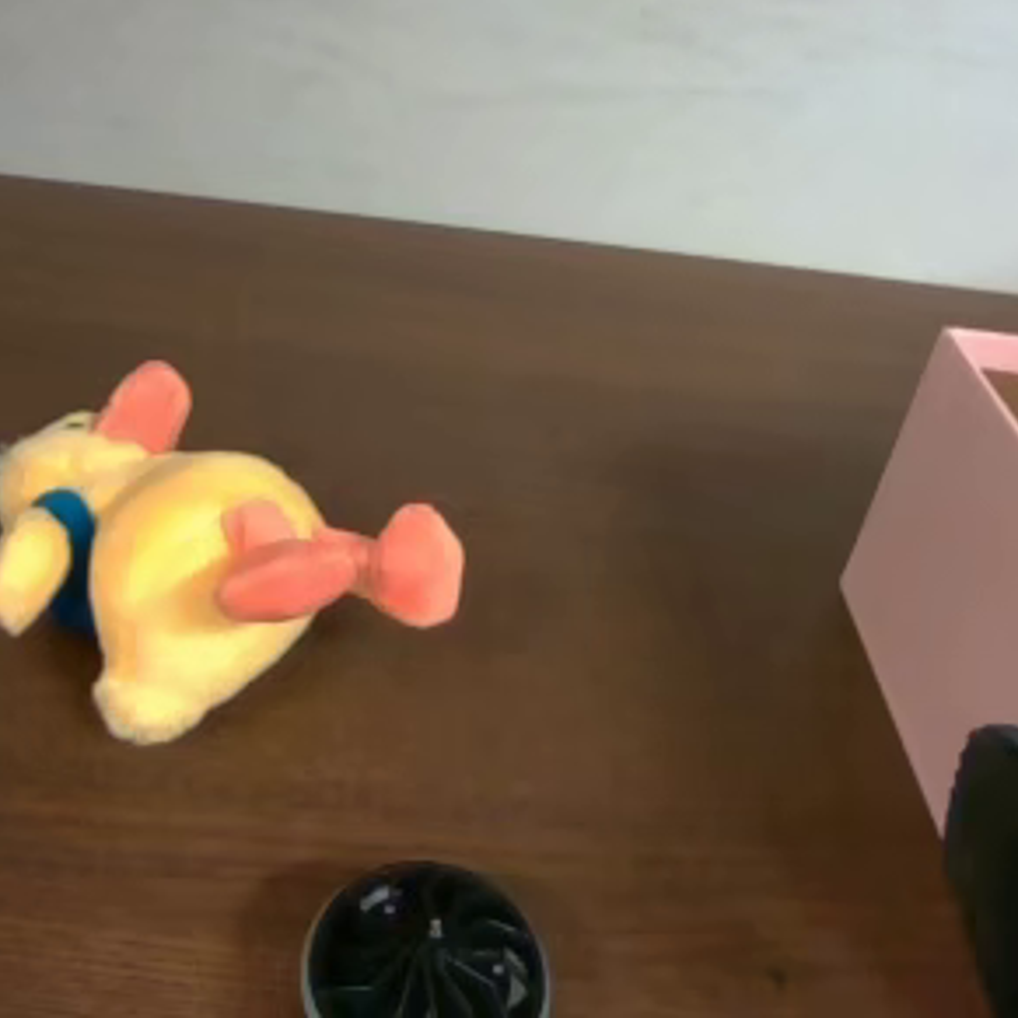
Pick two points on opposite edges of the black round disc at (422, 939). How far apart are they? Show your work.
True size ≈ 4.9 cm
Opposite edges: (309, 939), (536, 939)
Size in pixels = 536 - 309 = 227 px
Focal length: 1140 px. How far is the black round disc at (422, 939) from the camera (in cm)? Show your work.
Depth = focal length × true size / size in pixels = 1140 × 4.9 / 227 = 24.6 cm
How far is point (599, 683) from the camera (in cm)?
34.2
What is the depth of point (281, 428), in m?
0.440
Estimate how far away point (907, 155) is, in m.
0.592
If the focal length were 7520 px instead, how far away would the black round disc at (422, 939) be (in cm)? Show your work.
Depth = focal length × true size / size in pixels = 7520 × 4.9 / 227 = 162.3 cm
